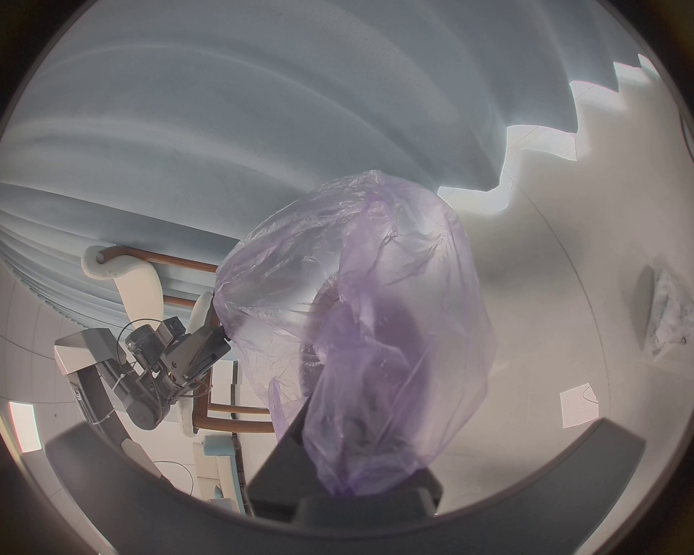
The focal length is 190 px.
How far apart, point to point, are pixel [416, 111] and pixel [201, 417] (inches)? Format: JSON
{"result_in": 24.5}

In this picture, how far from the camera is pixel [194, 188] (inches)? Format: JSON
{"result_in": 10.3}

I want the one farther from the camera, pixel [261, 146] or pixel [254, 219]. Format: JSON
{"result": "pixel [254, 219]"}

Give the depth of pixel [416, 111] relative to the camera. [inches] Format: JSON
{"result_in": 7.0}

